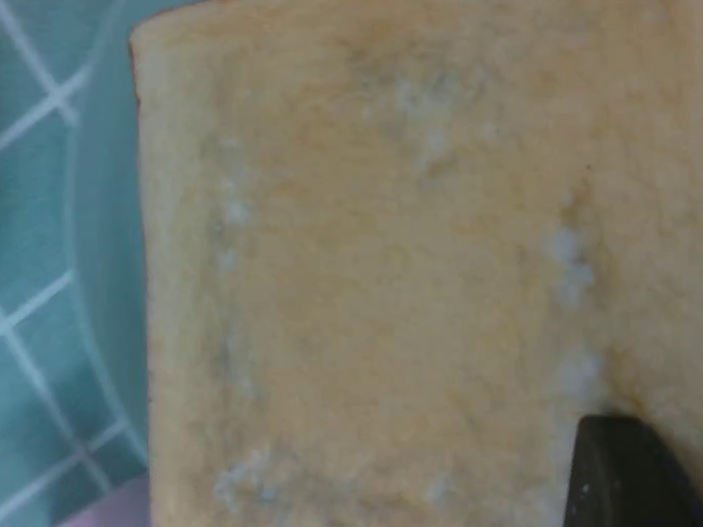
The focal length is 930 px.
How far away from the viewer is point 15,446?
262mm

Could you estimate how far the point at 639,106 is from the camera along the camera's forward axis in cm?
11.7

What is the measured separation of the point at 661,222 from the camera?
0.12 metres

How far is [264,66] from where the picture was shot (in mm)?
151

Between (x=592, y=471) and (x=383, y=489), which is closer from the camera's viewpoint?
(x=592, y=471)

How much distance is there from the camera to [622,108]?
4.66 inches

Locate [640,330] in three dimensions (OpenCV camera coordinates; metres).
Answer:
(0.036, 0.008, 0.115)

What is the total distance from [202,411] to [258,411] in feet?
0.04

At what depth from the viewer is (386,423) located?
14.0cm

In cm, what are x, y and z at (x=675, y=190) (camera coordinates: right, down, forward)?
(4.0, -0.9, 11.4)

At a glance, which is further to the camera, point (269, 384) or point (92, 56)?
point (92, 56)

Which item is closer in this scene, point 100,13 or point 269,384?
point 269,384

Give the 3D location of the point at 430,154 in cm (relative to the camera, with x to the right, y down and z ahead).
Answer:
(1.2, -1.6, 13.6)

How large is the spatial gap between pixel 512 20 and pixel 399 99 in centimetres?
2.0

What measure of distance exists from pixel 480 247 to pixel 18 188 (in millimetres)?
173

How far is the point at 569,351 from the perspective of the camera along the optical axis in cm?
12.1

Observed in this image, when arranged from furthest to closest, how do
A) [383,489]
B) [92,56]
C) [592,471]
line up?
1. [92,56]
2. [383,489]
3. [592,471]

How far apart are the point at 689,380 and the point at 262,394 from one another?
0.224 feet

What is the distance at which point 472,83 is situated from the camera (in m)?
0.13

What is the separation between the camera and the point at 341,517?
144mm

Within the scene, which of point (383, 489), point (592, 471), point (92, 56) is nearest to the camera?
point (592, 471)

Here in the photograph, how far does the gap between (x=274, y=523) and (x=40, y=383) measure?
0.13 meters

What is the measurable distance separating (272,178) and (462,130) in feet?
0.11
